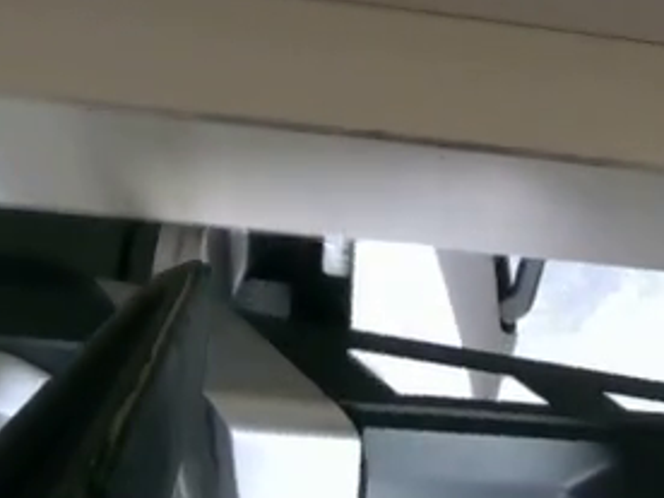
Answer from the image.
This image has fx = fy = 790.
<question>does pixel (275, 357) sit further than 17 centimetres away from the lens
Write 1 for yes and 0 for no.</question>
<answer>1</answer>
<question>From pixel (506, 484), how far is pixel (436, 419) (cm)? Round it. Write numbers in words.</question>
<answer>five centimetres</answer>
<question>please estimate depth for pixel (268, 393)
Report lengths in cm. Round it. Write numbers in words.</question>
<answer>thirty centimetres</answer>
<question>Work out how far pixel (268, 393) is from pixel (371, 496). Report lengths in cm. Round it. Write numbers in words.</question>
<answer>seven centimetres</answer>
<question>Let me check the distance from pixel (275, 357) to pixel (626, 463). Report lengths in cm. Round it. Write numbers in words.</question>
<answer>fourteen centimetres</answer>
